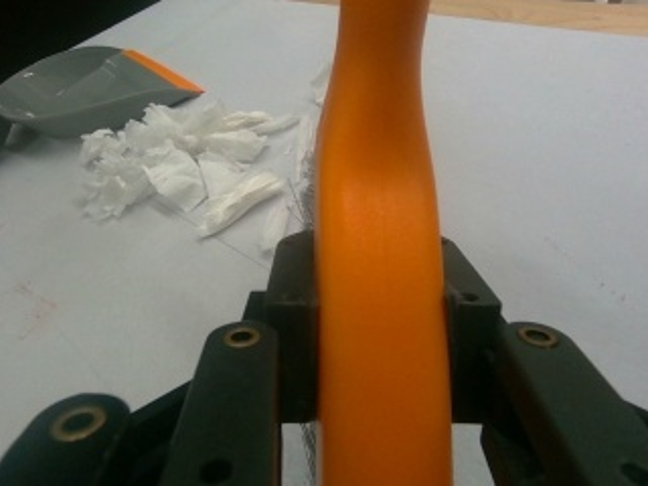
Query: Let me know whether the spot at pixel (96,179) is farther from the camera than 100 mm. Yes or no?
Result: Yes
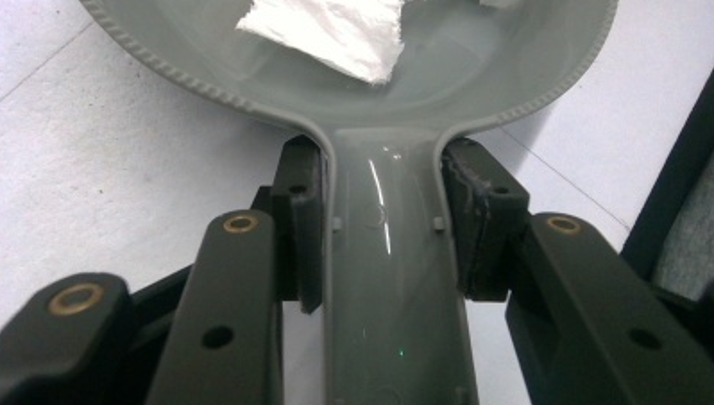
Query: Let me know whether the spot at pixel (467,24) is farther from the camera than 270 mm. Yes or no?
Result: No
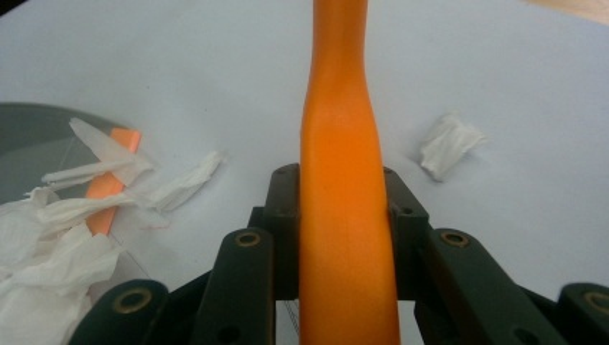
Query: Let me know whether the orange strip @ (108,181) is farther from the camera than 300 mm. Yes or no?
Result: No
